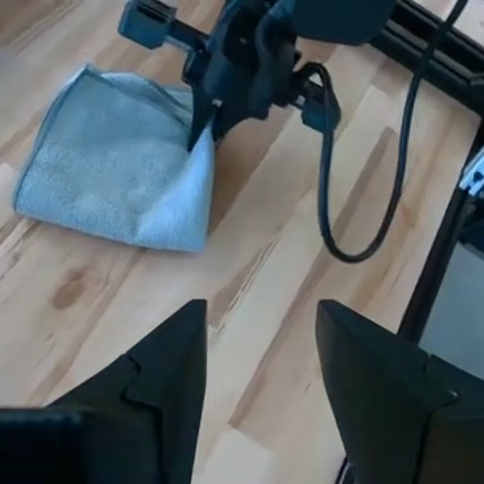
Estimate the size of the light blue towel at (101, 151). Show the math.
True span ≈ 15.1 cm
Edge pixels: (37, 135), (211, 179)
Span in pixels = √((211 − 37)² + (179 − 135)²) = 179 px
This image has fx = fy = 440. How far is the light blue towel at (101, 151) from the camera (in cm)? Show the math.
Distance from the camera = focal length × true span / span in pixels = 440 × 15.1 / 179 = 37.1 cm
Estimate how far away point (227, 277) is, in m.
0.36
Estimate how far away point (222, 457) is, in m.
0.32
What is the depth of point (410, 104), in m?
0.46
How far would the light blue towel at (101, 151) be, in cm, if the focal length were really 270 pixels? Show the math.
Distance from the camera = focal length × true span / span in pixels = 270 × 15.1 / 179 = 22.8 cm
